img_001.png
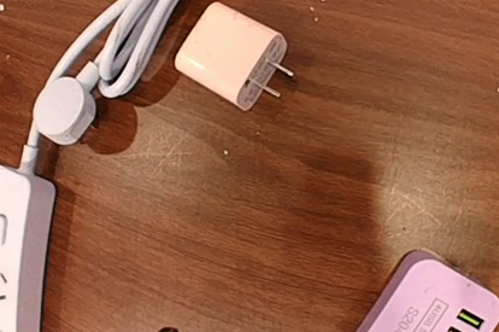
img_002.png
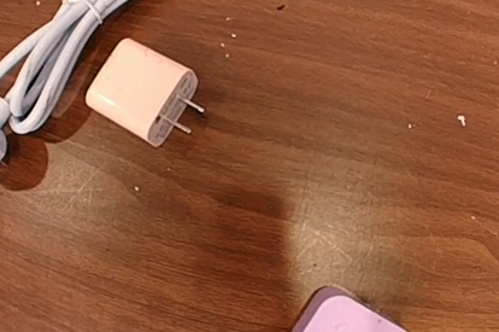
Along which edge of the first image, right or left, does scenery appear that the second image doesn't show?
left
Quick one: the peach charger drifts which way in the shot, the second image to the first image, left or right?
right
